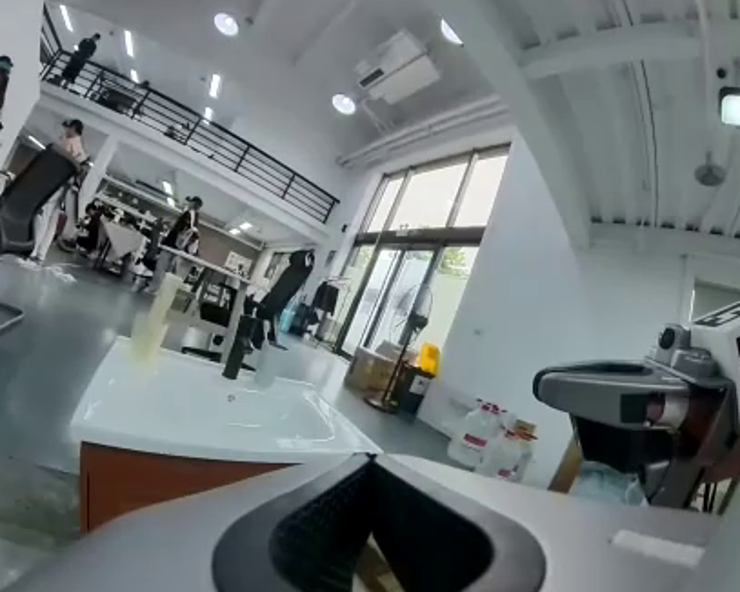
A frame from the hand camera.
Camera distance of point (346, 178)? Use m. -> That's 6.10 meters.
how much farther is point (379, 389) compared to point (177, 407)
Use m. -> It's 2.62 meters deeper.
Is it point (453, 389) or point (190, 115) that's farther from the camera? -> Point (190, 115), I'd say.
What distance is point (299, 236) from the camera at? Use m. -> Roughly 5.81 meters from the viewpoint.
Report the depth value at point (260, 131). Use m. -> It's 4.89 meters away.
How much distance lies between point (260, 131) and point (299, 236), point to point? Use m. -> Looks like 2.28 meters.
Between point (346, 178) and point (379, 389), how far is it? Use m. -> approx 4.89 meters
